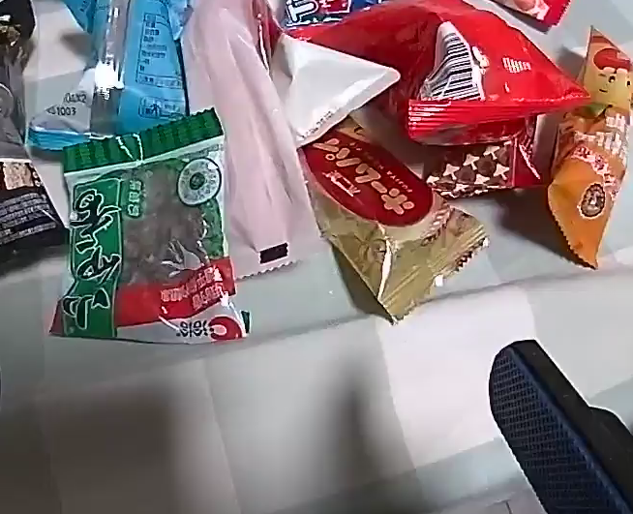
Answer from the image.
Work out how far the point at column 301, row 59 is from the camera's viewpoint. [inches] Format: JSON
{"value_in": 8.1}
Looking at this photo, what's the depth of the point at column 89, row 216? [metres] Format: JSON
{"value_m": 0.202}
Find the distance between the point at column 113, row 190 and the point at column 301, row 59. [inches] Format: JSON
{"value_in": 3.2}
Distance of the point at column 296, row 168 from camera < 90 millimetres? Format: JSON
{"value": false}
